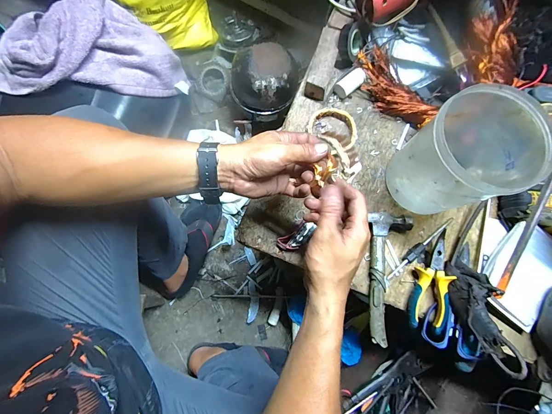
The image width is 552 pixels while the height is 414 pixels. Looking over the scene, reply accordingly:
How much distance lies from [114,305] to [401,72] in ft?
2.066

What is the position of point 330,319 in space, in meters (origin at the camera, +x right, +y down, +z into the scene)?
(0.057, 0.117, 0.292)

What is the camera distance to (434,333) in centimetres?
42.9

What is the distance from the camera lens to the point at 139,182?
32.2 cm

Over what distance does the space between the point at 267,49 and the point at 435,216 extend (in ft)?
1.741

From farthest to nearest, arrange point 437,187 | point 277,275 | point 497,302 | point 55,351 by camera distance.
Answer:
point 277,275 → point 497,302 → point 437,187 → point 55,351

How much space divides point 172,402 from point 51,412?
10.12 inches

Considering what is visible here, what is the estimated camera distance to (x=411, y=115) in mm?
510

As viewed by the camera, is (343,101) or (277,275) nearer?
(343,101)

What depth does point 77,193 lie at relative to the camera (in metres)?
0.309

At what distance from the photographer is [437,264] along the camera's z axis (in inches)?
17.55

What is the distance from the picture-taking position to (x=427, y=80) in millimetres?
518

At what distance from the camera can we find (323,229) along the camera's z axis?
30.5cm

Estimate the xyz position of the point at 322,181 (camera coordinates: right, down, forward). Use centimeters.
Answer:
(5.9, -3.2, 35.3)

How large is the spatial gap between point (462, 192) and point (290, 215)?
25.0cm

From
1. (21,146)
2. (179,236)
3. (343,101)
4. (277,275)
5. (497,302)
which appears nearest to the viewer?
(21,146)

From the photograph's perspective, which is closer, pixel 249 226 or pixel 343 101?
pixel 249 226

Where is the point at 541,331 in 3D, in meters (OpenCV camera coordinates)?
(0.406, 0.190, 0.428)

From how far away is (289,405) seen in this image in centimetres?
28.4

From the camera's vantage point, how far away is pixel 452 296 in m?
0.432

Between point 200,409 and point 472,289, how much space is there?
1.420 ft

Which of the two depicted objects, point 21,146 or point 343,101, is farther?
point 343,101

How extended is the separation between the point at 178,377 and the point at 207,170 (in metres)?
0.368
